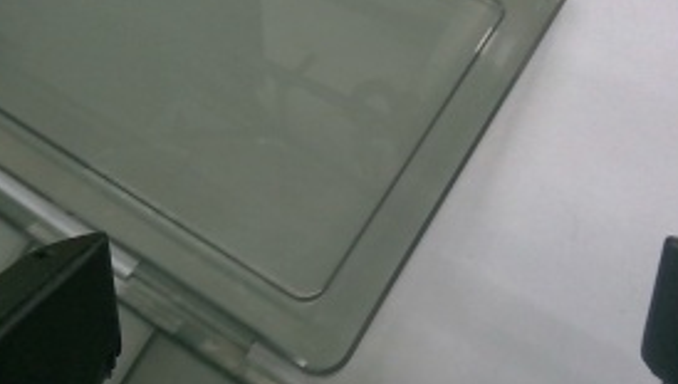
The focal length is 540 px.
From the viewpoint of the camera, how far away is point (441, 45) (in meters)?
0.167

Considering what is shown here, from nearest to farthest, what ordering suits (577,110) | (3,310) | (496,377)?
(3,310) < (496,377) < (577,110)

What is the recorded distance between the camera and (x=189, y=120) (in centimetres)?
16.6

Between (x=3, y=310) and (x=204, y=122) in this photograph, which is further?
(x=204, y=122)

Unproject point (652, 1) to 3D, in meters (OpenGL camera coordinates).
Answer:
(0.094, 0.057, -0.165)

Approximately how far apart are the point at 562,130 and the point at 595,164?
0.043 feet

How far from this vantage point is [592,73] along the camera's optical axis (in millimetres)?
160

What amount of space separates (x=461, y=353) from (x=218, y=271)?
0.226 ft

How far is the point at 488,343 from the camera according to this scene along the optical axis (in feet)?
0.458

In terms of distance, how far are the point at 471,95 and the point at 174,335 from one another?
0.109 meters

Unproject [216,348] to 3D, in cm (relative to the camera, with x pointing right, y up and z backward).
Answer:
(-3.3, -4.2, -14.2)

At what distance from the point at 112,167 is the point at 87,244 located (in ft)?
0.283

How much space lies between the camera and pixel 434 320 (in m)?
0.142

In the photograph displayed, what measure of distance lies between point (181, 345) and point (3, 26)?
0.119m

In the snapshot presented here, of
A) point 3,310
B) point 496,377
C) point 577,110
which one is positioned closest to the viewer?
point 3,310

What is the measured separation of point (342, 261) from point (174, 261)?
0.047 metres

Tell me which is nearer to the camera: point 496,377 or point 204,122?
point 496,377

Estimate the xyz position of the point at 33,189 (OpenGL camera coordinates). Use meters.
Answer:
(-0.091, 0.001, -0.159)

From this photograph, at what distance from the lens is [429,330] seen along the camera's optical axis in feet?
0.464

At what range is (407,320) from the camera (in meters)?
0.143

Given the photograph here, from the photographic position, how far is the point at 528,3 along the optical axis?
0.168 m

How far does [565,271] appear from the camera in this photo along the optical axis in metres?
0.143

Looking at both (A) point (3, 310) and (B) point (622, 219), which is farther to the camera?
(B) point (622, 219)
